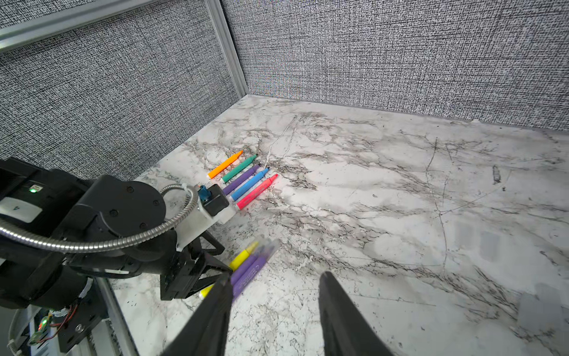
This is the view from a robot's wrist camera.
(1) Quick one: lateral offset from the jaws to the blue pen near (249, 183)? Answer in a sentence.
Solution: The left/right displacement of the blue pen near (249, 183) relative to the tool tip is 7 centimetres to the left.
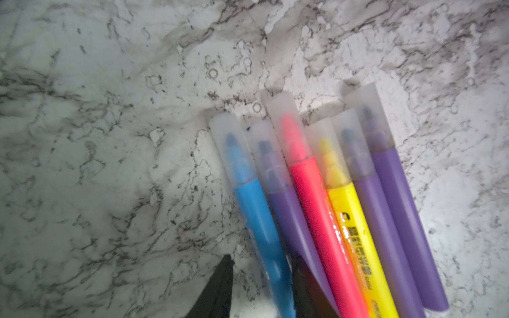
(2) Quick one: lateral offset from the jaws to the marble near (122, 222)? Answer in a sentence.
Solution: The left/right displacement of the marble near (122, 222) relative to the tool tip is 8 centimetres to the left.
